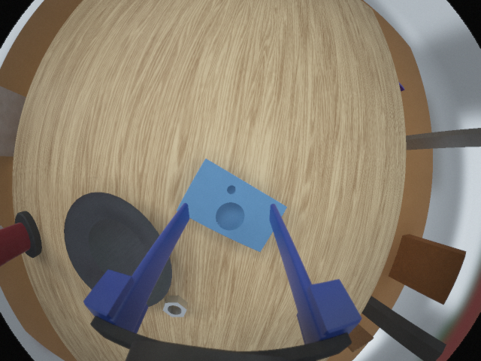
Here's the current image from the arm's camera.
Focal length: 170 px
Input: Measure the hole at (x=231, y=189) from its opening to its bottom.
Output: ~0.4 cm
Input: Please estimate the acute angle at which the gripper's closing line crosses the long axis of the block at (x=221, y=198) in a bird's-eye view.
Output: ~30°
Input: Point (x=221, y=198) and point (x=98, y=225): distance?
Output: ~17.5 cm
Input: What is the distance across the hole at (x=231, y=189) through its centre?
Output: ~1.0 cm
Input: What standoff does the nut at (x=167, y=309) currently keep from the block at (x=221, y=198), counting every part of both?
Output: ~12.6 cm
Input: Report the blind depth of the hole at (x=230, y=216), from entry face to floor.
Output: ~0.9 cm
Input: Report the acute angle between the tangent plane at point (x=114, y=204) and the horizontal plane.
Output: ~29°
